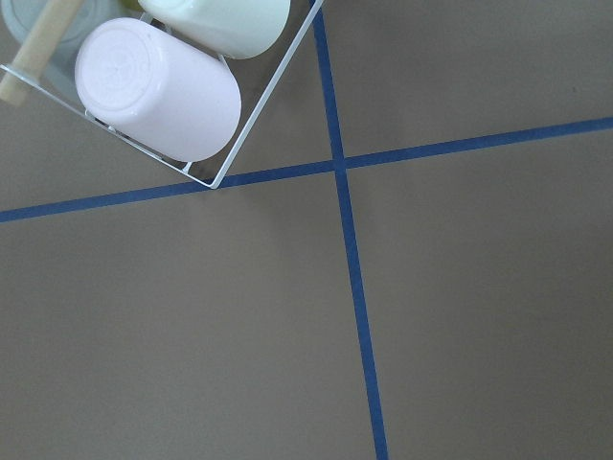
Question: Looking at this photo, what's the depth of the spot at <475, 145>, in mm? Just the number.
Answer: 379

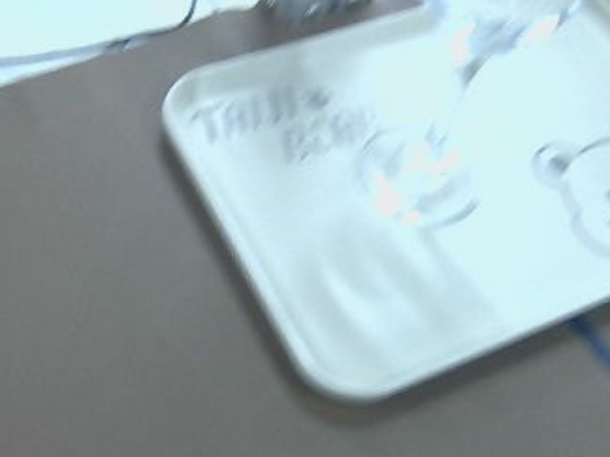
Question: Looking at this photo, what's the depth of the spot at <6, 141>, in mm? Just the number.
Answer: 437

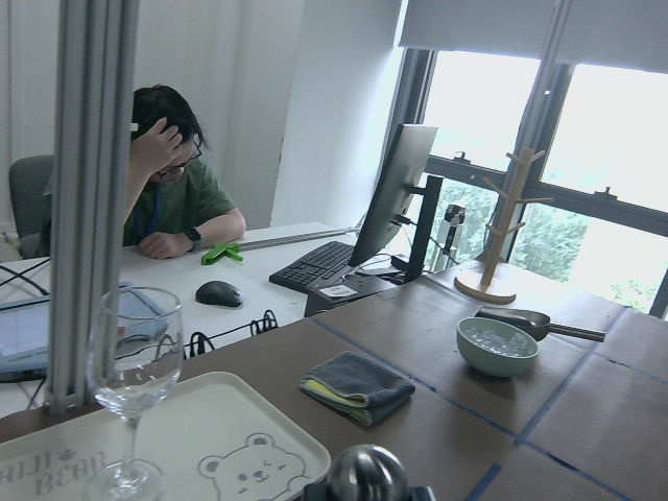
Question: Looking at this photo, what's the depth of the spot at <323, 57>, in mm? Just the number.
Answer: 2414

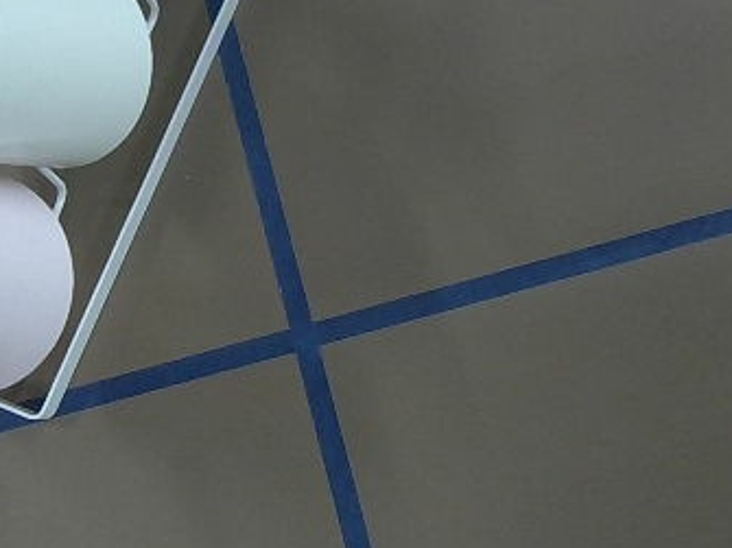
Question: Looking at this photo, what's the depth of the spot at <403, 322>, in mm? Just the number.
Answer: 418

